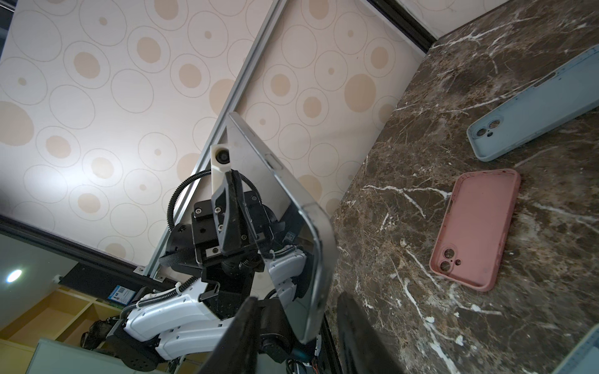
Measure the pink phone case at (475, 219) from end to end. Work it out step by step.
Actual size ≈ 15.2 cm
Edge pixels: (459, 283), (488, 170)
Apparent size = √((488 − 459)² + (283 − 170)²) = 117 px
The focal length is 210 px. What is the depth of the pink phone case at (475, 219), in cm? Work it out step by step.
Depth = focal length × actual size / apparent size = 210 × 15.2 / 117 = 27.3 cm
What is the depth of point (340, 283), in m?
0.480
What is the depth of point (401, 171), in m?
0.465
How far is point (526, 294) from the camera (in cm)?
20.8
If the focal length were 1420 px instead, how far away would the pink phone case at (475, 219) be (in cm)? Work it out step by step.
Depth = focal length × actual size / apparent size = 1420 × 15.2 / 117 = 184.5 cm
